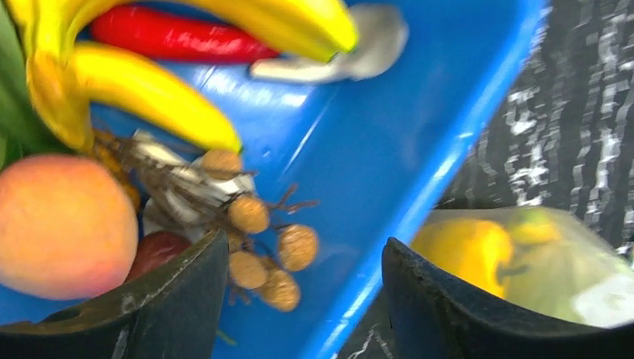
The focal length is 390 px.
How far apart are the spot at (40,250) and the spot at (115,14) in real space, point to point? 5.3 inches.
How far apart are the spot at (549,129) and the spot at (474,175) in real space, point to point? 3.9 inches.
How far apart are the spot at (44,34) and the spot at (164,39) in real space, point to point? 2.8 inches.
